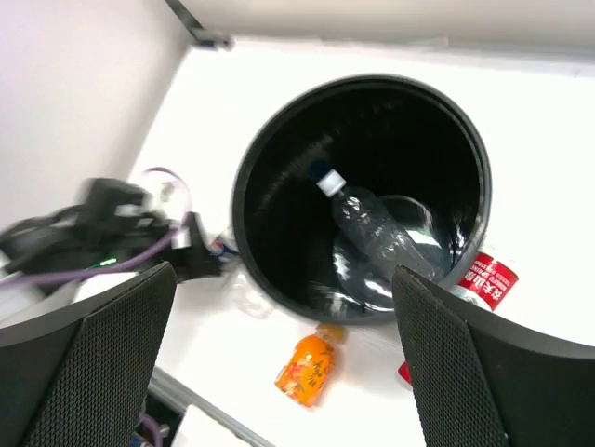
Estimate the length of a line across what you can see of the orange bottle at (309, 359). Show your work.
Real span ≈ 5.6 cm
Edge pixels: (294, 352), (330, 370)
Apparent span = sqrt((330 - 294)^2 + (370 - 352)^2) = 40 px
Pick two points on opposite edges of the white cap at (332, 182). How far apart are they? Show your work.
Real span ≈ 3.0 cm
Edge pixels: (323, 191), (340, 175)
Apparent span = sqrt((340 - 323)^2 + (191 - 175)^2) = 23 px
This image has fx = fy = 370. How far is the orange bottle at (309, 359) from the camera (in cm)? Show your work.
Distance from the camera = focal length * real span / apparent span = 370 * 5.6 / 40 = 51.8 cm
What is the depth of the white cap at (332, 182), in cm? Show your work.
Distance from the camera = focal length * real span / apparent span = 370 * 3.0 / 23 = 48.3 cm
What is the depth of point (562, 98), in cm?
52.2
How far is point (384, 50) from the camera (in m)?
0.655
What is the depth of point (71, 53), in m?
0.678
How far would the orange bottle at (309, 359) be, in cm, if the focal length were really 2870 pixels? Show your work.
Distance from the camera = focal length * real span / apparent span = 2870 * 5.6 / 40 = 401.8 cm
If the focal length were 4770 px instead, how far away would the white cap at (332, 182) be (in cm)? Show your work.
Distance from the camera = focal length * real span / apparent span = 4770 * 3.0 / 23 = 622.2 cm
